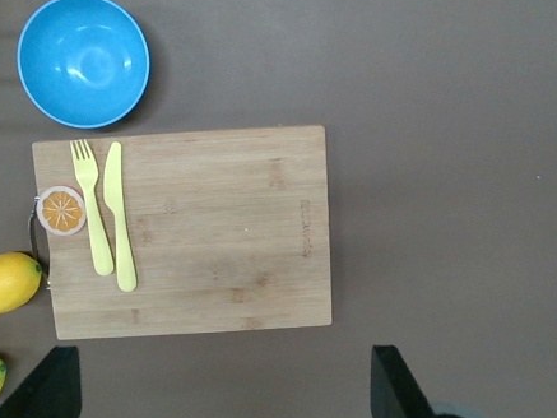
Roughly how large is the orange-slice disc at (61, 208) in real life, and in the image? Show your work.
Actual span ≈ 5.6 cm
Opposite edges: (61, 186), (61, 235)
Span in pixels = 235 - 186 = 49 px
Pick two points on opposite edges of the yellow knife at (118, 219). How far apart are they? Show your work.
Actual span ≈ 16.7 cm
Opposite edges: (110, 147), (126, 290)
Span in pixels = sqrt((126 - 110)^2 + (290 - 147)^2) = 144 px
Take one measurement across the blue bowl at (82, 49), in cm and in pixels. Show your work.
Actual span ≈ 13.0 cm
Opposite edges: (18, 61), (148, 61)
Span in pixels = 148 - 18 = 130 px
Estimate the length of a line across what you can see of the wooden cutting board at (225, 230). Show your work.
Actual span ≈ 32.2 cm
Opposite edges: (49, 239), (328, 226)
Span in pixels = sqrt((328 - 49)^2 + (239 - 226)^2) = 279 px
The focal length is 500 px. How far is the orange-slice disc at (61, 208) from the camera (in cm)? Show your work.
Depth = focal length * actual span / span in pixels = 500 * 5.6 / 49 = 57.1 cm
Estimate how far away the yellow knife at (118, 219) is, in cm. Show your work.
Depth = focal length * actual span / span in pixels = 500 * 16.7 / 144 = 58.0 cm
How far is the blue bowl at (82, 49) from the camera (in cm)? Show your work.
Depth = focal length * actual span / span in pixels = 500 * 13.0 / 130 = 50.0 cm
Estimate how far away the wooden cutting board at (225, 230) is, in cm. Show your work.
Depth = focal length * actual span / span in pixels = 500 * 32.2 / 279 = 57.7 cm
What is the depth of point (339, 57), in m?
0.554
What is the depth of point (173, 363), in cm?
60.2
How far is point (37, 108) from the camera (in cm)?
55.6
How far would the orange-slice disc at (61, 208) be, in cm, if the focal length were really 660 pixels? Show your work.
Depth = focal length * actual span / span in pixels = 660 * 5.6 / 49 = 75.4 cm
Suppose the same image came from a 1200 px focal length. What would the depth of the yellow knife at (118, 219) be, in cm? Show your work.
Depth = focal length * actual span / span in pixels = 1200 * 16.7 / 144 = 139.2 cm
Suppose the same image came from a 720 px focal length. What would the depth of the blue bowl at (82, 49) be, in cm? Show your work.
Depth = focal length * actual span / span in pixels = 720 * 13.0 / 130 = 72.0 cm
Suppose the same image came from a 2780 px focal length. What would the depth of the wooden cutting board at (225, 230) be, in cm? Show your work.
Depth = focal length * actual span / span in pixels = 2780 * 32.2 / 279 = 320.8 cm
